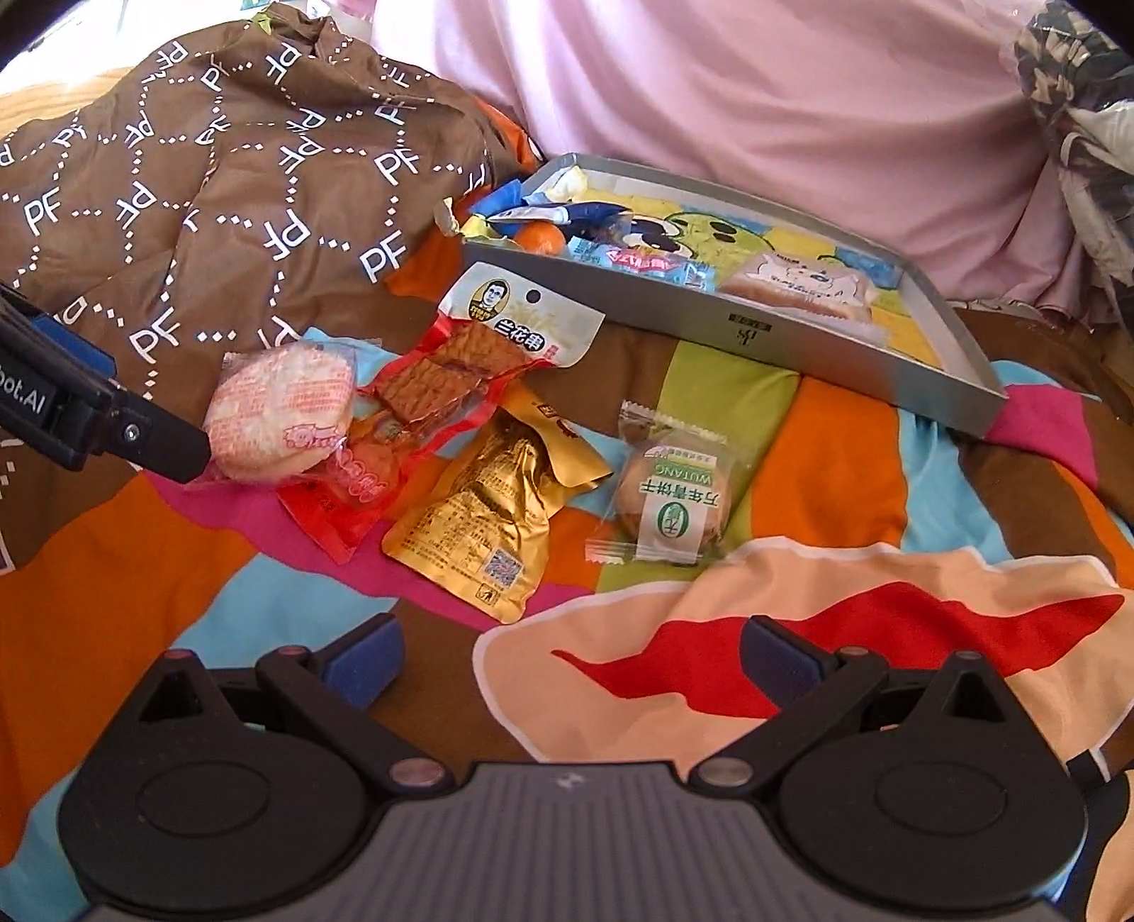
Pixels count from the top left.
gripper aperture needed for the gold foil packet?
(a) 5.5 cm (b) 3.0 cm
a
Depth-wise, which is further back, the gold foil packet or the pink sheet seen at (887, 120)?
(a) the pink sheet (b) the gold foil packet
a
